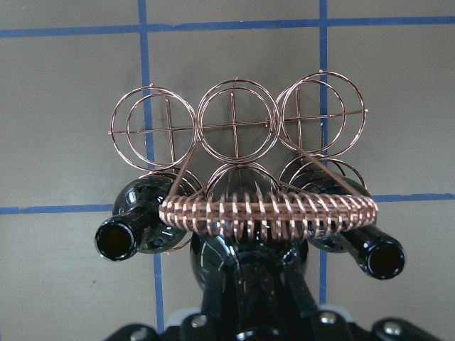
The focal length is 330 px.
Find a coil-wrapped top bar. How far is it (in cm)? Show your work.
Location: (286, 216)
Opposite edges: (161, 219), (376, 212)
Size in pixels = sqrt((376 - 161)^2 + (219 - 212)^2) = 215 px
Real size ≈ 9.4 cm
Depth = focal length * real size / size in pixels = 330 * 9.4 / 215 = 14.4 cm
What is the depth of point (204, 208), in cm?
13.9
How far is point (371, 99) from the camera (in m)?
0.45
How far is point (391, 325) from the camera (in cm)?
10.6
